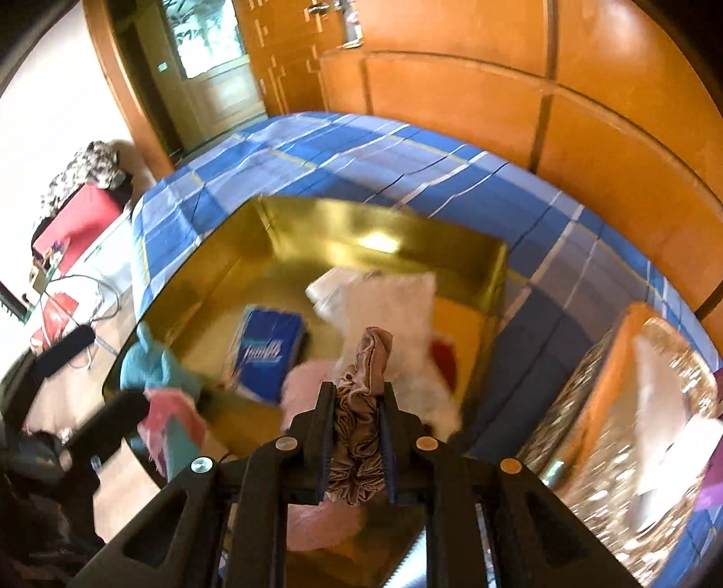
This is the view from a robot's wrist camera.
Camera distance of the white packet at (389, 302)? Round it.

6 in.

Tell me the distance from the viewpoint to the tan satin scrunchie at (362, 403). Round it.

4 in.

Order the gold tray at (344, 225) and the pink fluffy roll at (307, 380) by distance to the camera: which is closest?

The pink fluffy roll.

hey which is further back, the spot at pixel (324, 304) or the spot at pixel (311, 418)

The spot at pixel (324, 304).

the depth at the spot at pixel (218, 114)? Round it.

92 in.

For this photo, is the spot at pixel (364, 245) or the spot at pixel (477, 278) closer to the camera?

The spot at pixel (477, 278).

